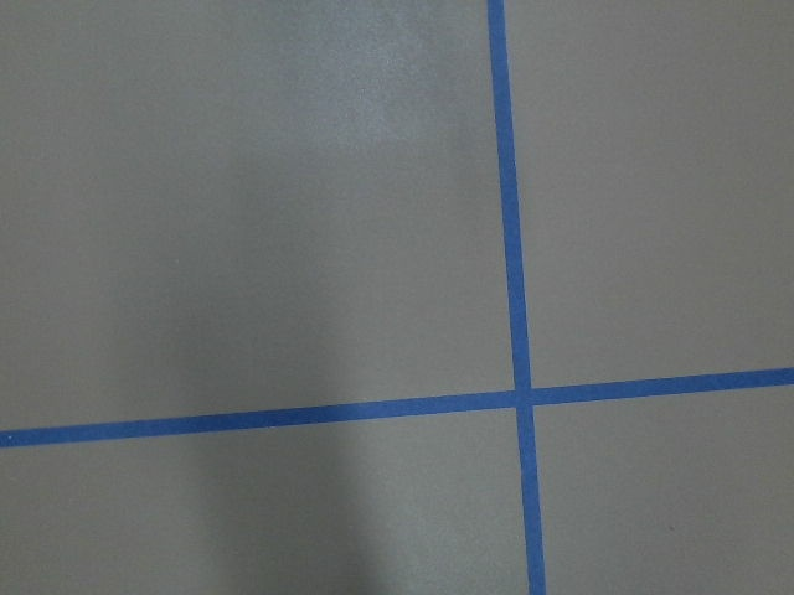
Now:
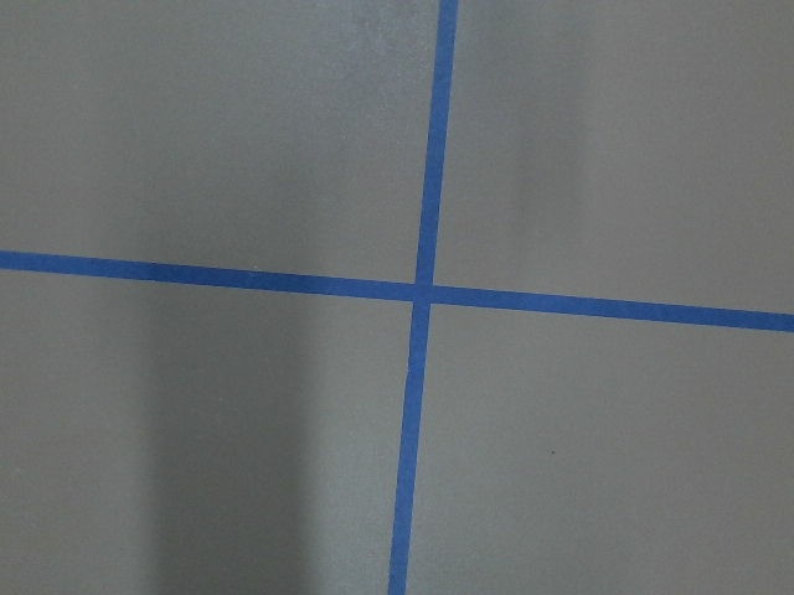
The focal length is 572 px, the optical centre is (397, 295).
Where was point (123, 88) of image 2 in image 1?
[219, 254]
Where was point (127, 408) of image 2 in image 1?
[263, 549]
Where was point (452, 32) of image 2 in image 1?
[509, 154]
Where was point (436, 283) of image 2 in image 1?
[534, 385]
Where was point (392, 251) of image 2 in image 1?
[487, 362]
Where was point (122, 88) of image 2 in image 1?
[217, 254]
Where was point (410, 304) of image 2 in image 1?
[511, 410]
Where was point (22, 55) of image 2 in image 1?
[123, 239]
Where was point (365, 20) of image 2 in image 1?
[428, 156]
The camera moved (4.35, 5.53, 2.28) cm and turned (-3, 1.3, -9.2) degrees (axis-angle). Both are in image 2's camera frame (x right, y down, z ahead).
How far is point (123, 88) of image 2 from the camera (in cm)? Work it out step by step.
Same point in image 1: (219, 254)
Lens distortion: small
Corrected for the turn = (219, 254) rotated by (3, -1.3, 9.2) degrees = (215, 194)
Disparity in y = 194 - 88 = 106 px
Pixels from centre = 194 - 295 = -101 px
Depth = (focal length × move down - pixels from centre × move ahead) / disparity = (572 × 5.53 - (-101) × 2.28) / 106 = (3163.16 - (-230.28)) / 106 = 3393.44 / 106 = 32.0 cm
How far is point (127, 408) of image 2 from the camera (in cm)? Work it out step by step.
Same point in image 1: (263, 549)
Lens distortion: small
Corrected for the turn = (263, 549) rotated by (3, -1.3, 9.2) degrees = (216, 490)
Disparity in x = 216 - 127 = 89 px
Pixels from centre = 216 - 397 = -181 px
Depth = (focal length × move right - pixels from centre × move ahead) / disparity = (572 × 4.35 - (-181) × 2.28) / 89 = (2488.2 - (-412.68)) / 89 = 2900.88 / 89 = 32.6 cm
